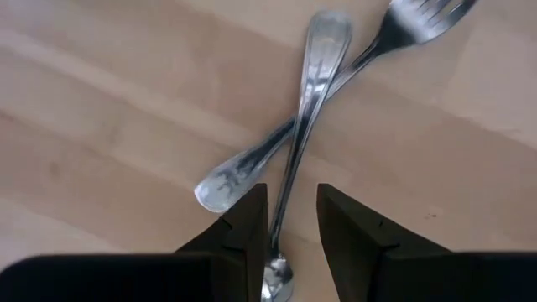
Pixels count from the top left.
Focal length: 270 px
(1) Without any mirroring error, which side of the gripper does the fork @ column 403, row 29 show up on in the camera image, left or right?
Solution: right
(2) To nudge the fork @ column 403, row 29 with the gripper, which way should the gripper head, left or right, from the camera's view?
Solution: right
